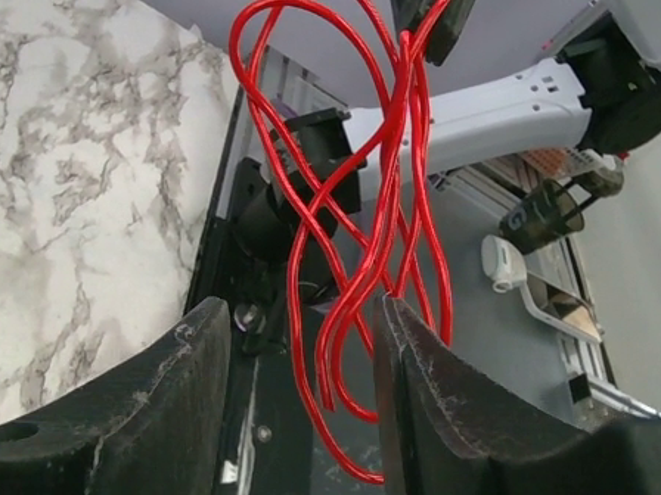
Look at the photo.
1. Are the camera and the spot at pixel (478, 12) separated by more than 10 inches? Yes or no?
yes
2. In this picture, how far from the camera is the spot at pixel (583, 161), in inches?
43.0 inches
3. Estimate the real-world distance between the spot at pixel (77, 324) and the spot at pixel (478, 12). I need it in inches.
22.2 inches
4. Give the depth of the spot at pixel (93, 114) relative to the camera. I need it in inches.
22.3 inches
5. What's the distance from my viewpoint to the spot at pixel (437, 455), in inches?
2.7 inches
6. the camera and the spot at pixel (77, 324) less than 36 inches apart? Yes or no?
yes
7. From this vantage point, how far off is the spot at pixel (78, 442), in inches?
2.6 inches
